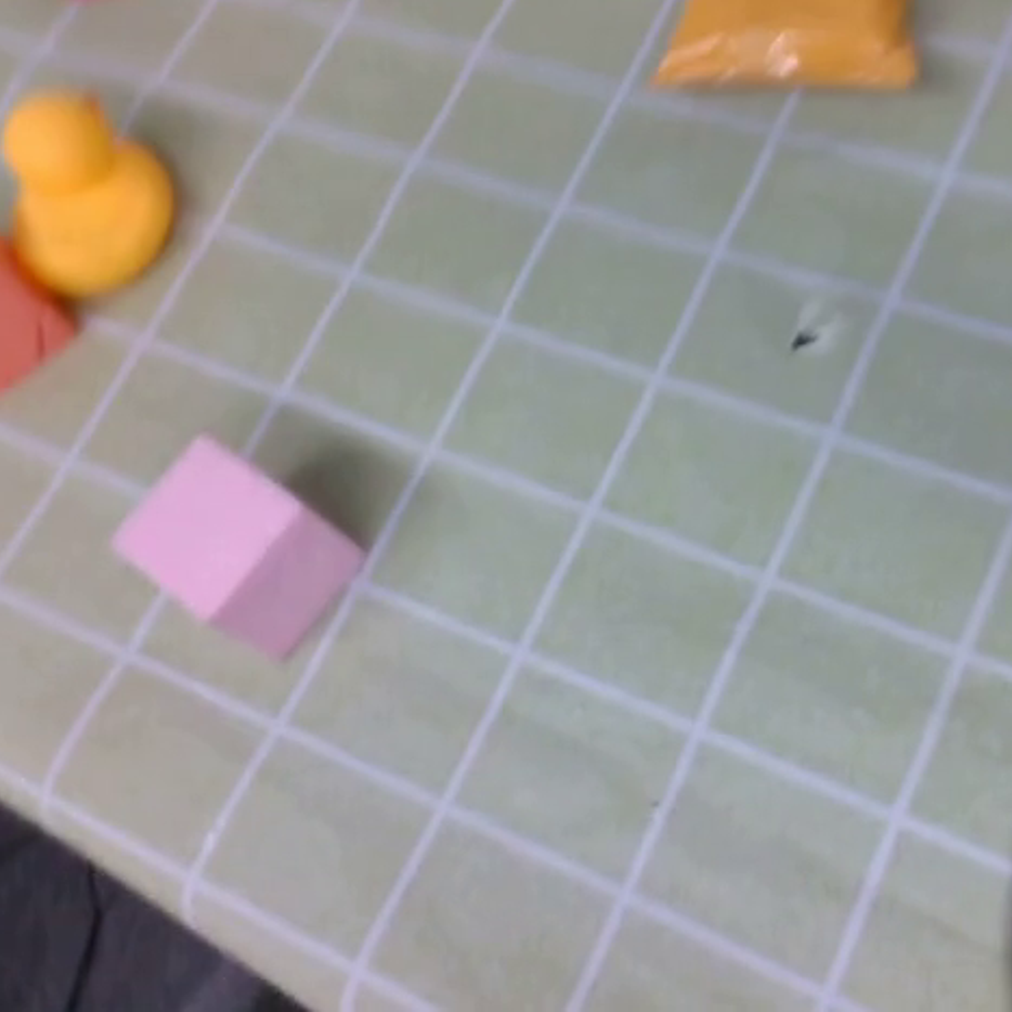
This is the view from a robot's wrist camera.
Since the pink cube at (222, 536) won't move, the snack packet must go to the left in the image to meet it.
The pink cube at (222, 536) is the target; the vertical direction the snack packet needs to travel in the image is down.
